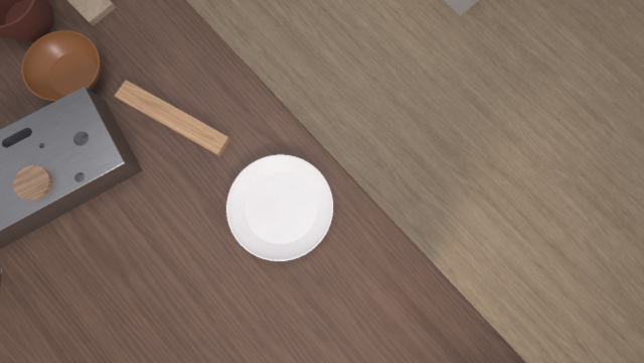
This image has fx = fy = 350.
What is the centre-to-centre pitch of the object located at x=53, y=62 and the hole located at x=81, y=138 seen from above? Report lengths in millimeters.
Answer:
123
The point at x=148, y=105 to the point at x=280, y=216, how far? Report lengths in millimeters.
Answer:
247
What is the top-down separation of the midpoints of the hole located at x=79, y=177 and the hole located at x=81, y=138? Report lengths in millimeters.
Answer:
51
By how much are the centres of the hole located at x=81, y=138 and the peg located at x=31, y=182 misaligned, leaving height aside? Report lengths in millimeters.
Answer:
77
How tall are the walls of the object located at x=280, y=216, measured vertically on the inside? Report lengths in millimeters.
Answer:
12
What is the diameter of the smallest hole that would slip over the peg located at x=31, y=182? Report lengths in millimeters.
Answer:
43
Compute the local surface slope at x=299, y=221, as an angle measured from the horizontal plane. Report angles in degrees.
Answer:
0
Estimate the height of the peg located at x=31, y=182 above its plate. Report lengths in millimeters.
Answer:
6
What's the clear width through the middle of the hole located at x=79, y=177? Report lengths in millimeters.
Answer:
13
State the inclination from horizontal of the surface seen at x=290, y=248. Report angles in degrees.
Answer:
27
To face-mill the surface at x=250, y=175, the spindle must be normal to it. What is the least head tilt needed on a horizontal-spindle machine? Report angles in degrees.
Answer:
60
